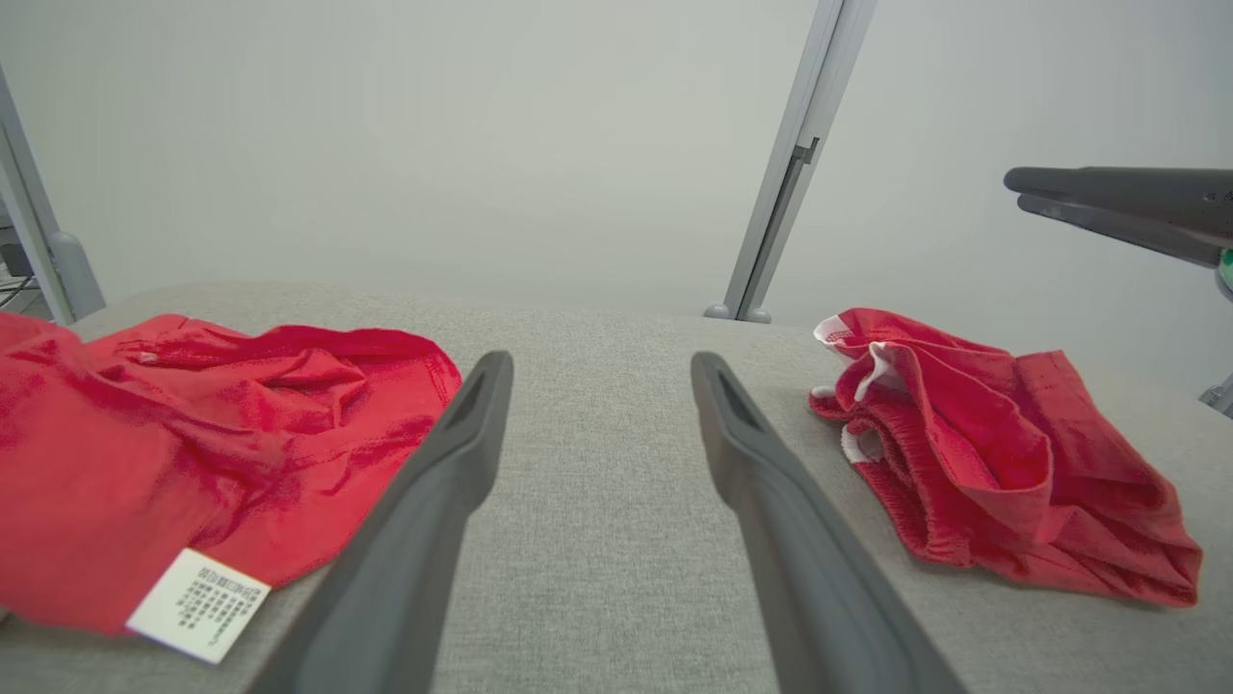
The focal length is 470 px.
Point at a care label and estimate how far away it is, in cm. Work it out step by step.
Location: (198, 605)
Endpoints: (159, 579), (237, 634)
Size in the image = √((237 − 159)² + (634 − 579)²) = 95 px
Physical size ≈ 3.2 cm
Distance from the camera = focal length × physical size / size in the image = 470 × 3.2 / 95 = 15.8 cm
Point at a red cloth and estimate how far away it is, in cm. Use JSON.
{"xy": [1016, 488], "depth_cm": 20.6}
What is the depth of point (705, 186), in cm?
65.7
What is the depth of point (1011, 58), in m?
0.595
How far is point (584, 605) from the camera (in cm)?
19.0
